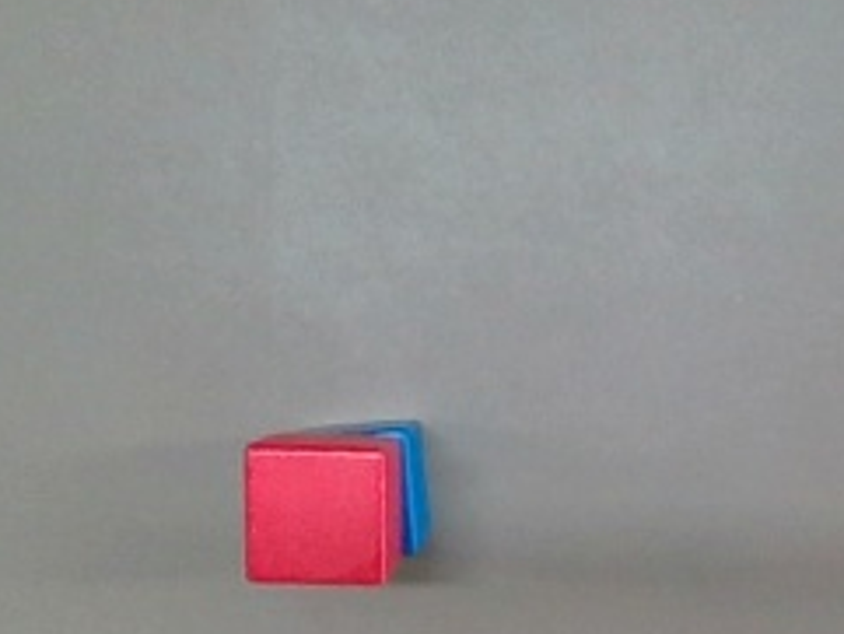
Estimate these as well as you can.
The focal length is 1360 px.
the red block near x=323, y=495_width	0.053 m
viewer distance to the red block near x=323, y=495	0.466 m
